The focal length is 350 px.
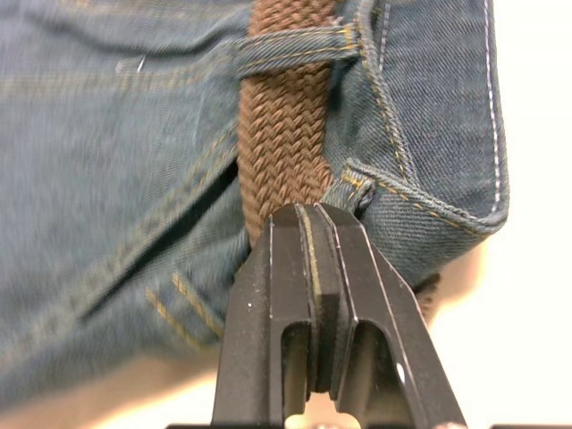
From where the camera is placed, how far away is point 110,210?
120 millimetres

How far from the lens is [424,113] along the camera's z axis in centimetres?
10.2

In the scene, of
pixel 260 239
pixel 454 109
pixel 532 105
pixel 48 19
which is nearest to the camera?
pixel 260 239

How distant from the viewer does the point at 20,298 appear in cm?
10.9

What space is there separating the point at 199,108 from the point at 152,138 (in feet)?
0.070

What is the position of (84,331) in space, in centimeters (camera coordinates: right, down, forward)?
(-5.6, 3.3, 9.8)

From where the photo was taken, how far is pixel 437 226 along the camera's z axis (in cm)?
8.9

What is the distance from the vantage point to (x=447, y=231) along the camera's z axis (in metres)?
0.089

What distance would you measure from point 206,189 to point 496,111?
0.295ft

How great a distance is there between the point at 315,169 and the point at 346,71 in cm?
3.2

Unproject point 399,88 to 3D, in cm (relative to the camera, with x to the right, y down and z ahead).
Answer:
(3.6, -3.8, 10.5)

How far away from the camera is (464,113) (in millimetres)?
101

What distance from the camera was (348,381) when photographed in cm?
6.3

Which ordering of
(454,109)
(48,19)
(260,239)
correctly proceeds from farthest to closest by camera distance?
(48,19) > (454,109) > (260,239)

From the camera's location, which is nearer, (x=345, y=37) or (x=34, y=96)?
(x=345, y=37)

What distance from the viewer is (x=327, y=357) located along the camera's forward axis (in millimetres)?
62

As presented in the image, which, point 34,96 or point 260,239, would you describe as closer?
point 260,239

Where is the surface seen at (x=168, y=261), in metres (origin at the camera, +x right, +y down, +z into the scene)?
(-0.034, 0.014, 0.104)

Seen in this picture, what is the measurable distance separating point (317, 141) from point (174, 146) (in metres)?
0.053

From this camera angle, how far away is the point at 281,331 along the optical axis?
5.4 centimetres

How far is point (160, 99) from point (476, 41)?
0.381 ft

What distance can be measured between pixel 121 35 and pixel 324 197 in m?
0.131

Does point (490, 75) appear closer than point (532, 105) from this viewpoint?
Yes
